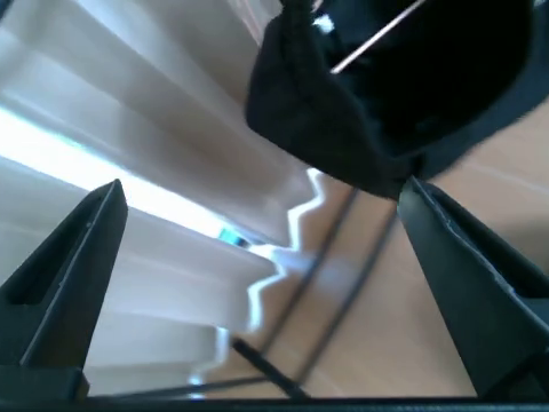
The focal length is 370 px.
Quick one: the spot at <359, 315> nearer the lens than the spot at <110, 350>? No
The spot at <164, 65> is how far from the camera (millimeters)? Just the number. 695
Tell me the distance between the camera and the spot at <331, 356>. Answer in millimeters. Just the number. 1254
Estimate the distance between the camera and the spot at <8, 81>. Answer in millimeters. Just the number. 515
